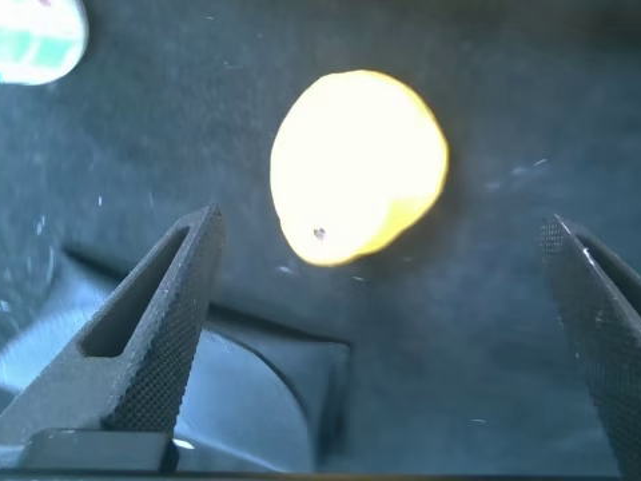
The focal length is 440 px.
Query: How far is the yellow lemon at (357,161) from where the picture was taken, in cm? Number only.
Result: 13.6
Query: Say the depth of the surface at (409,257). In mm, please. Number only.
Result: 209
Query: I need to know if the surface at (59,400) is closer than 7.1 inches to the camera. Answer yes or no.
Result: yes
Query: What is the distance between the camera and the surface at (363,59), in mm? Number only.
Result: 185
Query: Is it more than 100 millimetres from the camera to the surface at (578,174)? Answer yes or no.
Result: yes
